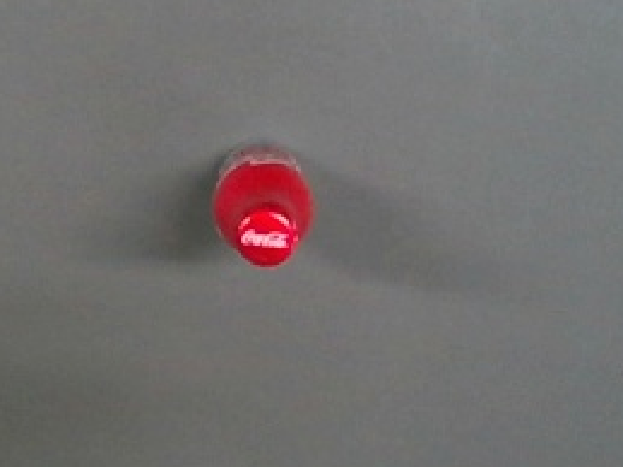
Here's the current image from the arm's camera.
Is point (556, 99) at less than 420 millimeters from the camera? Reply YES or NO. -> NO
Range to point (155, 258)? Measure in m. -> 0.592 meters
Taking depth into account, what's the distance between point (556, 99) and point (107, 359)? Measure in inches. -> 13.0 inches
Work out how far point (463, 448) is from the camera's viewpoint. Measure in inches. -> 24.9 inches
